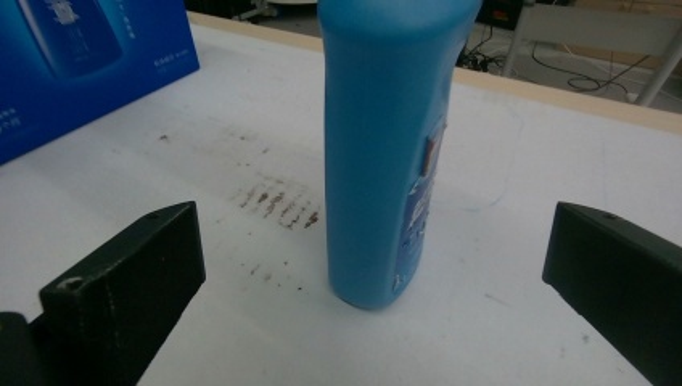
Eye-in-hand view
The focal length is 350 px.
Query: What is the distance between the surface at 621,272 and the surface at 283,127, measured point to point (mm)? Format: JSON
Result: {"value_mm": 303}
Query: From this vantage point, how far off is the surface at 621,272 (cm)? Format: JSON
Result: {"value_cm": 7.3}
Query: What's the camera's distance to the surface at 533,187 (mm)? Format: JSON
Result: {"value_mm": 277}
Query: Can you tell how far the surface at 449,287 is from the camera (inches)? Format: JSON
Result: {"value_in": 8.4}
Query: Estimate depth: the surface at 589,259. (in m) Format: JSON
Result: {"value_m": 0.081}
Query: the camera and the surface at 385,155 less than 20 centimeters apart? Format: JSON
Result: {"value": true}
